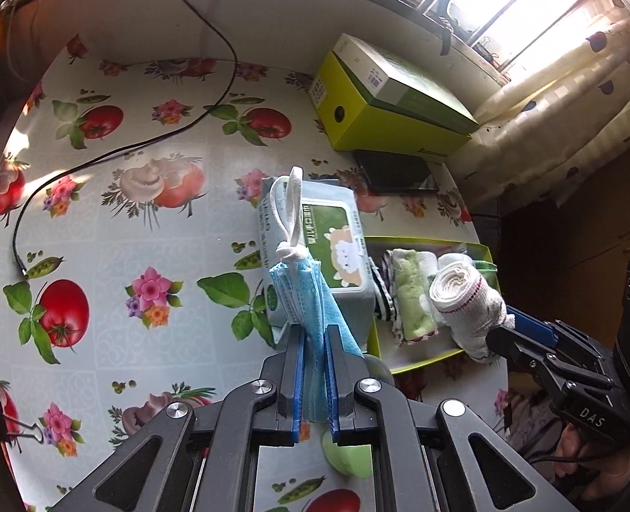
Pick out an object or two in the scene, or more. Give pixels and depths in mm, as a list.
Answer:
- table (136, 215): 239 mm

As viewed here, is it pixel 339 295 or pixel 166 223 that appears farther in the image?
pixel 166 223

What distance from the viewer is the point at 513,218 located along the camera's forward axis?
2.801 ft

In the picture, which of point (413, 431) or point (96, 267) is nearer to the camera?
point (413, 431)

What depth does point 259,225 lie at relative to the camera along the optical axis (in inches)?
10.69

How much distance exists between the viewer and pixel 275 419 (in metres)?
0.07

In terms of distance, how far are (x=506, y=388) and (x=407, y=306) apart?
1.083 ft

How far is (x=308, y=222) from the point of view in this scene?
23.9 centimetres

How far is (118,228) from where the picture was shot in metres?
0.23

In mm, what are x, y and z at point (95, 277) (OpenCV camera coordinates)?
(-215, 19, 201)

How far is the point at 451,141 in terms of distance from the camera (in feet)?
1.40

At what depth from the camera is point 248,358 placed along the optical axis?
0.24m

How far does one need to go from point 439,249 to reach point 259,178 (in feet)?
0.89

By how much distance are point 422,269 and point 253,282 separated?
0.698 ft

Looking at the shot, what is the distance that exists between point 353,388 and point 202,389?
0.19m

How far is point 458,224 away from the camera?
45.3 cm

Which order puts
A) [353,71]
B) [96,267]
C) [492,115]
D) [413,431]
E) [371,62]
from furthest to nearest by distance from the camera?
1. [492,115]
2. [353,71]
3. [371,62]
4. [96,267]
5. [413,431]

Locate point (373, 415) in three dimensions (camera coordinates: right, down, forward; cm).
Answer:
(1.8, 4.7, 7.0)
